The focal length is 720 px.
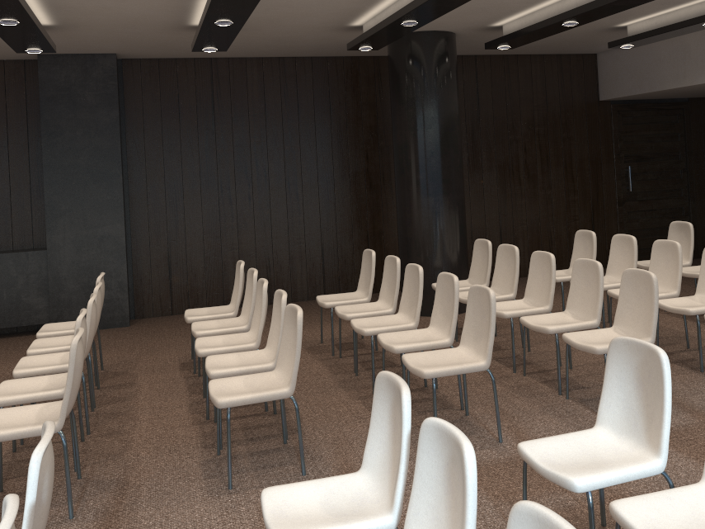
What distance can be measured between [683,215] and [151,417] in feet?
28.7

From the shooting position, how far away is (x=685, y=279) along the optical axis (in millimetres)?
9482

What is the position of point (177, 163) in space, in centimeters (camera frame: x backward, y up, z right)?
(-883, 123, -215)

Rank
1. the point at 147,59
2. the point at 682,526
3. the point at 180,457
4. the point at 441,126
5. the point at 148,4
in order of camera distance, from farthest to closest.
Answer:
the point at 147,59 → the point at 441,126 → the point at 148,4 → the point at 180,457 → the point at 682,526

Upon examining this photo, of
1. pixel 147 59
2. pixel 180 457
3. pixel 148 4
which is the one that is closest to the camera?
pixel 180 457

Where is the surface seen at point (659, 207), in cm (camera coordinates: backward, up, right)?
(-1086, 86, 463)

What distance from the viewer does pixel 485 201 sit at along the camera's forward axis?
395 inches

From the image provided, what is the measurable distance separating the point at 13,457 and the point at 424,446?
337 centimetres

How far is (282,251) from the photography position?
9330 millimetres

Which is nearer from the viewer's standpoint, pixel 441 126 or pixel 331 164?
pixel 441 126

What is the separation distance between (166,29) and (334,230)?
11.7 feet

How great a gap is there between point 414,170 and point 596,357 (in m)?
2.85

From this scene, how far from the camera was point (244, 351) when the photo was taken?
5316mm

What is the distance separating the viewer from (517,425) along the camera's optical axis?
4826 millimetres

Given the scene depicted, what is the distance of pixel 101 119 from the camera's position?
8159mm

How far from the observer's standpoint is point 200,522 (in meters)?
3.80

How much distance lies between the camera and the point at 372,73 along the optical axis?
937 cm

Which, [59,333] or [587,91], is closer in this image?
[59,333]

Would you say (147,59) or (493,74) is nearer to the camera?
(147,59)

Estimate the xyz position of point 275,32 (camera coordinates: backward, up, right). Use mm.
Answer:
(-7341, 2422, -809)

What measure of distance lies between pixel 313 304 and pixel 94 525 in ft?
18.0

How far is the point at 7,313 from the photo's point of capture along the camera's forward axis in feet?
26.9

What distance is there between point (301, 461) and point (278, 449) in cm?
44
